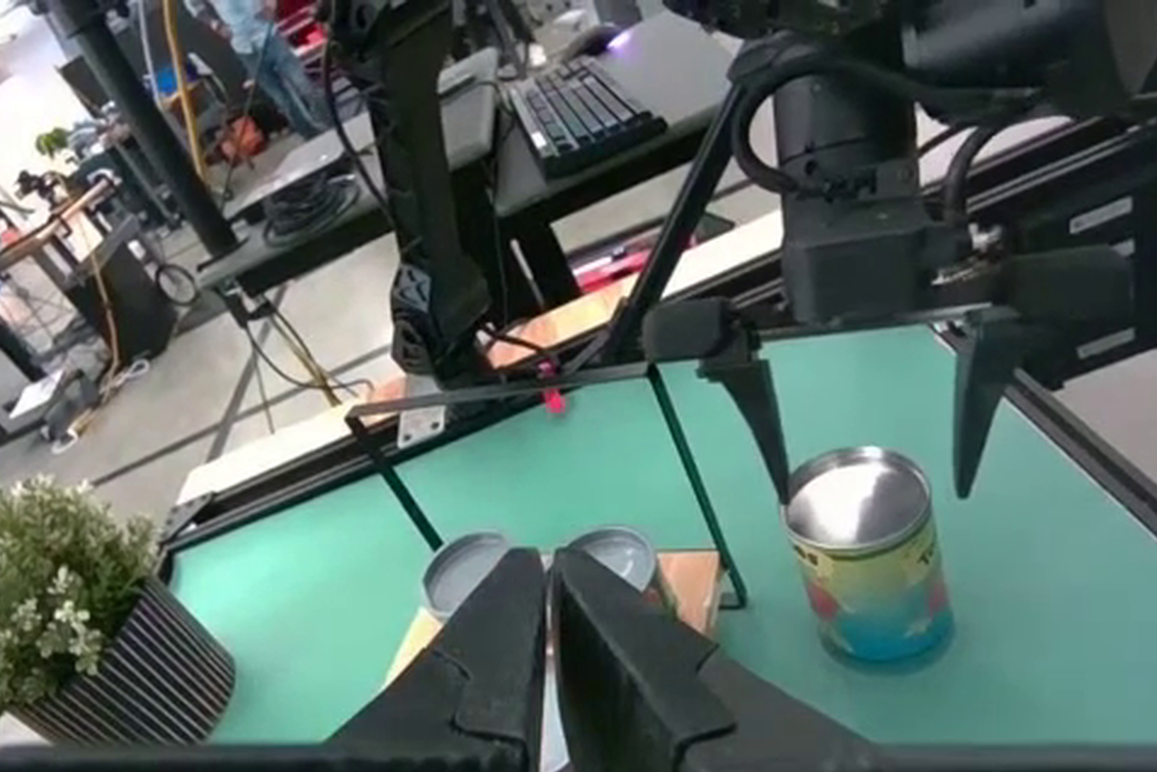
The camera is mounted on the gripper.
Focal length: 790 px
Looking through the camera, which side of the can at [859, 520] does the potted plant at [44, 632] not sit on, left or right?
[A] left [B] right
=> B
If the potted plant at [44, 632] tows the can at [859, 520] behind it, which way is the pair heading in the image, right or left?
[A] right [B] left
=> B
